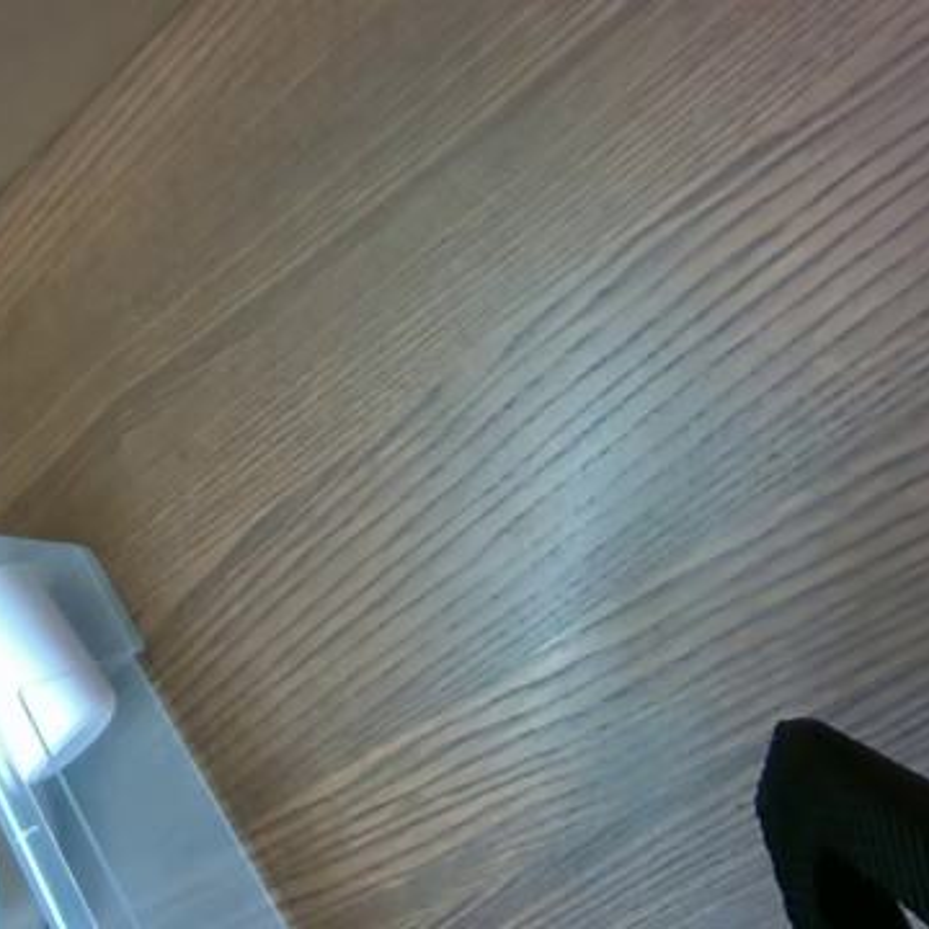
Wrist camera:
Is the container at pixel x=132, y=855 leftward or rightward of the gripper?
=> Left
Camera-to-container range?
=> Around 355 mm
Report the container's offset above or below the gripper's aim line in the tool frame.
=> 229 mm down
